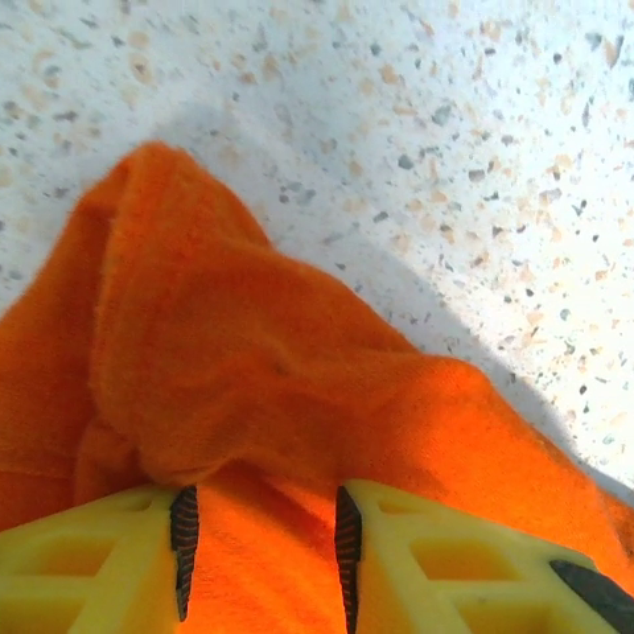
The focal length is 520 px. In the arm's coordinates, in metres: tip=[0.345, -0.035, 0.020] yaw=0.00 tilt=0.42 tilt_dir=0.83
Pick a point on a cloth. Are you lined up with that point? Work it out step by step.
Cloth: at (171, 353)
Going straight down, the gripper lands at: (264, 505)
Offset right in the picture ≈ -0.017 m
Offset up in the picture ≈ 0.031 m
Picture right, in the arm's axes = (cos(yaw), sin(yaw)) = (cos(0.00), sin(0.00)) = (1.000, 0.000)
Picture up, in the arm's axes = (-sin(yaw), cos(yaw)) = (0.000, 1.000)
Move = offset right × picture right + offset up × picture up = -0.017 × (1.000, 0.000) + 0.031 × (0.000, 1.000) = (-0.017, 0.031) m
New position = tip + move = (0.345, -0.035) + (-0.017, 0.031) = (0.328, -0.004) m
Distance to move = √((-0.017)² + 0.031²) = 0.035 m
Lined up (within 0.02 m)? 0.035 ≥ 0.02, so no
